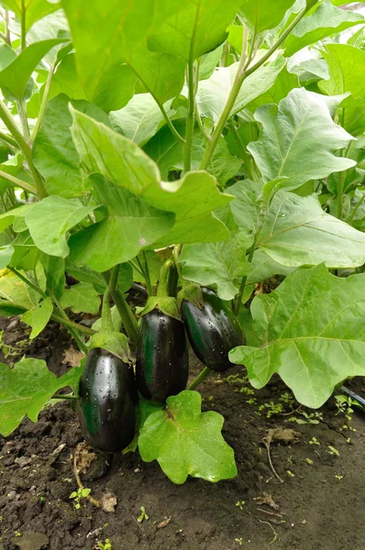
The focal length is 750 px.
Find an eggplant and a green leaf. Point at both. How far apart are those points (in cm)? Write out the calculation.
Eggplant: pixel (107, 401), depth ≈ 109.8 cm
Green leaf: pixel (299, 140), depth ≈ 116.2 cm
Difference in the image plane ≈ 48.8 cm
Depth difference = 116.2 - 109.8 = 6.4 cm
Straight-line distance = √(difference in the image plane² + depth difference²) = √(48.8² + 6.4²) = 49.2 cm
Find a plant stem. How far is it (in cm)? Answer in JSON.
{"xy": [189, 121], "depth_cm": 103.7}
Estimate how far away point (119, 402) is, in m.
1.108
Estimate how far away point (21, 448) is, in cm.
133.8
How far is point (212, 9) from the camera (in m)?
0.903
